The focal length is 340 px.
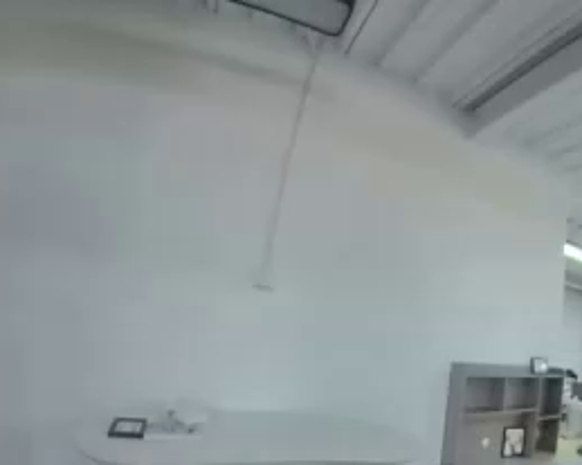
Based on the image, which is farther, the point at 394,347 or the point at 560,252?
the point at 560,252

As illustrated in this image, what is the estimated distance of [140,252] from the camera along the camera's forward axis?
152.5 cm

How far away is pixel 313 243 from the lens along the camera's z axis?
1645 mm

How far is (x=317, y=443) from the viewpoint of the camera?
105.4 centimetres

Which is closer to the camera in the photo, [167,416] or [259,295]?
[167,416]

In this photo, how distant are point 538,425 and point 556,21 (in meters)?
2.311

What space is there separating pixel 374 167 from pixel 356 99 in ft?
1.297

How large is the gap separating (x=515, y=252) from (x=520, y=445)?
4.273 ft

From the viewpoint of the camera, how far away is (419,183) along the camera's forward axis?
1.812 meters

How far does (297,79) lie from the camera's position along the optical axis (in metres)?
1.812

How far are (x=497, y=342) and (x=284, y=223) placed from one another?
140.4cm

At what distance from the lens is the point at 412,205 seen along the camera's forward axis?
5.818 feet

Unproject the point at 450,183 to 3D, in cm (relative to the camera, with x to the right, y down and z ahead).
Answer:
(89.0, -31.9, 184.8)

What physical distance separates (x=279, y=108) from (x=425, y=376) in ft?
5.105

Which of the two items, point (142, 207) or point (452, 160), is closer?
point (142, 207)

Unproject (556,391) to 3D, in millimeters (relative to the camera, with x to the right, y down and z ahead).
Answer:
(1615, 1007, 1531)

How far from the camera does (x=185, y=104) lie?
169.2 cm

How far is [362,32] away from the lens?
1.703 meters

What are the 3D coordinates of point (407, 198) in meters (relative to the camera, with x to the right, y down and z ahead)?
(0.604, -0.196, 1.778)

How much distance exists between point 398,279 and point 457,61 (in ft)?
4.051

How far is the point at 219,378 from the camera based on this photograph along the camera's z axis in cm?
145.6
